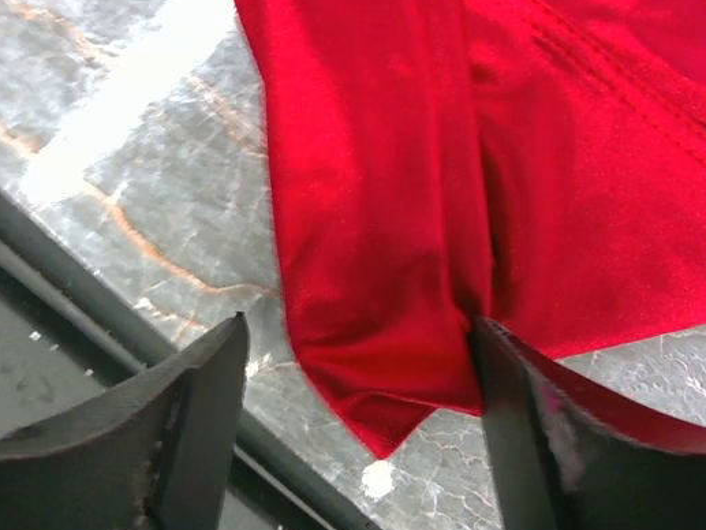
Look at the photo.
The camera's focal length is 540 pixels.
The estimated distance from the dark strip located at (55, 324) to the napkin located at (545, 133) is 15.3 cm.
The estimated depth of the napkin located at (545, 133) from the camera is 14.7 cm.
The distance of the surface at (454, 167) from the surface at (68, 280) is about 11.5 cm.
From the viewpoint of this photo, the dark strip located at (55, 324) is 16.0 cm away.
